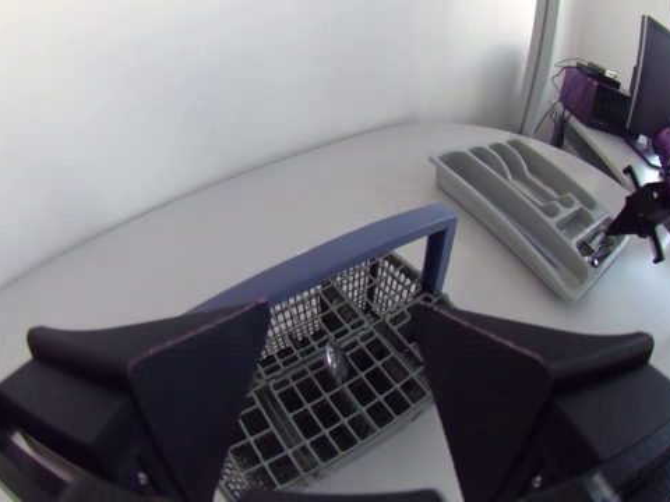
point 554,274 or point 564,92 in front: point 554,274
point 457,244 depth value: 46.5 centimeters
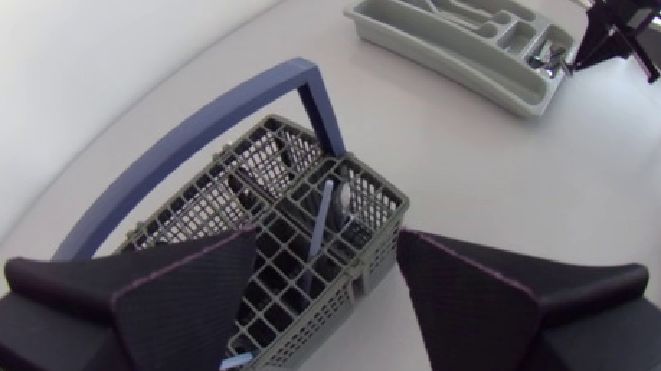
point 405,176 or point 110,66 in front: point 405,176
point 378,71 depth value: 47.6 centimeters
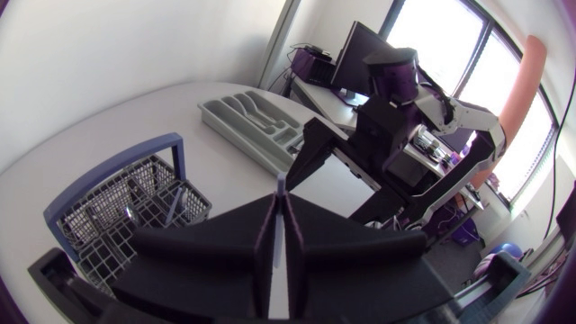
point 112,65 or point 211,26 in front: point 112,65
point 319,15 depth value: 186.0 centimeters
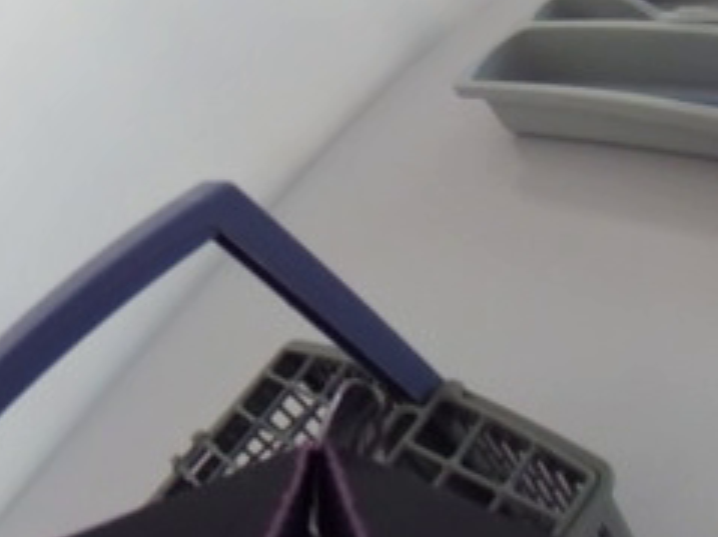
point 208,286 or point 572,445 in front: point 572,445
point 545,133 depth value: 49.2 centimeters
